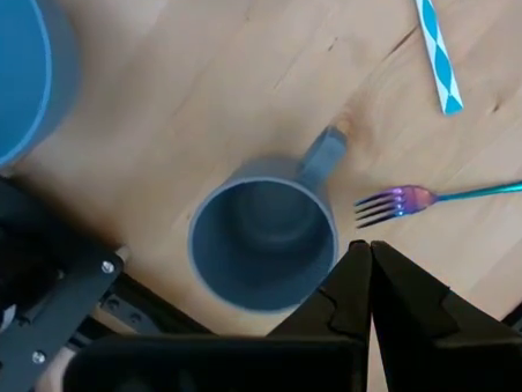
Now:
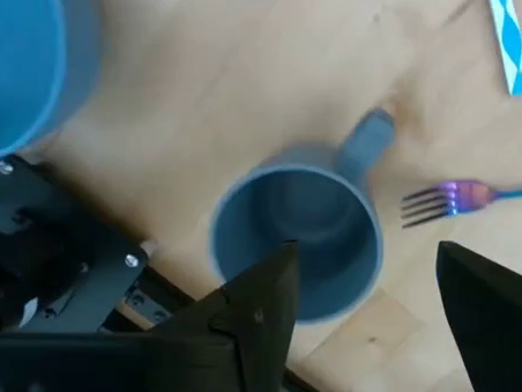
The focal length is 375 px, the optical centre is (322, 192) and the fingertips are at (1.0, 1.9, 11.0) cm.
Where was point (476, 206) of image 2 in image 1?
[419, 208]
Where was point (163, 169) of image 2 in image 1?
[136, 179]
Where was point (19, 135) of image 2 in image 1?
[5, 152]
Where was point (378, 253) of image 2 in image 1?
[334, 252]
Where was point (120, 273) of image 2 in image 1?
[96, 279]
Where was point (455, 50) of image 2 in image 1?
[397, 75]
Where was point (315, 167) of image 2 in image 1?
[280, 178]
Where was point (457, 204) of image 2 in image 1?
[403, 206]
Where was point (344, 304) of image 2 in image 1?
[300, 299]
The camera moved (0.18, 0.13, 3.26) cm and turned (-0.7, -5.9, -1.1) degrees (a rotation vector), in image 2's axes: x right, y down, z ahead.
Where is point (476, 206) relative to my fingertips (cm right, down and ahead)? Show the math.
In image 1: (419, 208)
Lens distortion: small
With the camera's turn undone = (419, 208) rotated by (0.7, 5.9, 1.1) degrees = (461, 206)
Disparity in x = 461 − 476 = -15 px
Pixels from centre = 461 − 322 = 139 px
Depth = (focal length × move right − pixels from centre × move ahead) ÷ disparity = (375 × 0.18 − 139 × 3.26) ÷ (-15) = (67.5 − 453.14) ÷ (-15) = -385.64 ÷ (-15) = 25.7 cm
Right of the camera = (x − centre x) × depth ÷ focal length = (476 − 322) × 25.7 ÷ 375 = 10.6 cm
Down from the camera = (y − centre y) × depth ÷ focal length = (206 − 192) × 25.7 ÷ 375 = 1.0 cm
Offset = (right, down, depth) − fingertips = (10.6, 1.0, 25.7) − (1.0, 1.9, 11.0) = (9.6, -0.9, 14.7) cm
Is that point where the fingertips would close? no
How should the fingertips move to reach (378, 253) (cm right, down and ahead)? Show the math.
In image 1: (334, 252)
Lens distortion: small
With the camera's turn undone = (334, 252) rotated by (0.7, 5.9, 1.1) degrees = (372, 248)
Disparity in x = 372 − 378 = -6 px, too small to triangulate
Depth ≈ 17.4 cm
Right of the camera = (x − centre x) × depth ÷ focal length = (378 − 322) × 17.4 ÷ 375 = 2.6 cm
Down from the camera = (y − centre y) × depth ÷ focal length = (253 − 192) × 17.4 ÷ 375 = 2.8 cm
Offset = (right, down, depth) − fingertips = (2.6, 2.8, 17.4) − (1.0, 1.9, 11.0) = (1.6, 0.9, 6.4) cm
Is that point where the fingertips would close? no
